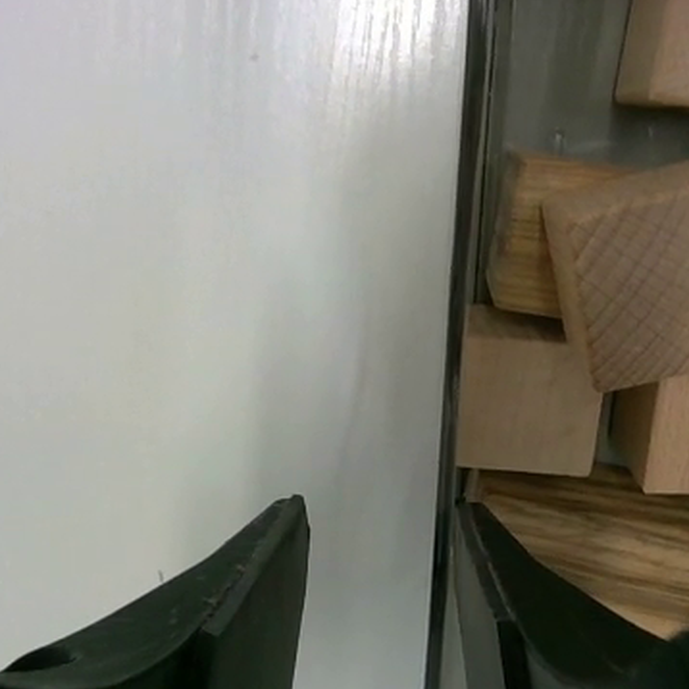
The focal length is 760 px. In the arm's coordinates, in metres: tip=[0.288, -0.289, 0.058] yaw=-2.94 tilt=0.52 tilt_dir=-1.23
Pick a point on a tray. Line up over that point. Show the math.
Tray: pixel (559, 58)
Going straight down, the gripper lands at: (400, 427)
Error right in the image ≈ 0.036 m
Error up in the image ≈ 0.087 m
Image right, in the arm's axes = (cos(yaw), sin(yaw)) = (cos(-2.94), sin(-2.94)) = (-0.980, -0.200)
Image up, in the arm's axes = (-sin(yaw), cos(yaw)) = (0.200, -0.980)
Move = error right × image right + error up × image up = 0.036 × (-0.980, -0.200) + 0.087 × (0.200, -0.980) = (-0.018, -0.092) m
Goal = tip + move = (0.288, -0.289) + (-0.018, -0.092) = (0.270, -0.381) m
Distance to move = √((-0.018)² + (-0.092)²) = 0.094 m
Lined up to begin with (within 0.02 m)? 0.094 ≥ 0.02, so no
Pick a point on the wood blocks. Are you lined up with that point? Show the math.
Wood blocks: pixel (664, 270)
Going straight down, the gripper lands at: (400, 427)
Error right in the image ≈ 0.051 m
Error up in the image ≈ 0.049 m
Image right, in the arm's axes = (cos(yaw), sin(yaw)) = (cos(-2.94), sin(-2.94)) = (-0.980, -0.200)
Image up, in the arm's axes = (-sin(yaw), cos(yaw)) = (0.200, -0.980)
Move = error right × image right + error up × image up = 0.051 × (-0.980, -0.200) + 0.049 × (0.200, -0.980) = (-0.040, -0.058) m
Goal = tip + move = (0.288, -0.289) + (-0.040, -0.058) = (0.248, -0.347) m
Distance to move = √((-0.040)² + (-0.058)²) = 0.070 m
Lined up (within 0.02 m)? 0.070 ≥ 0.02, so no
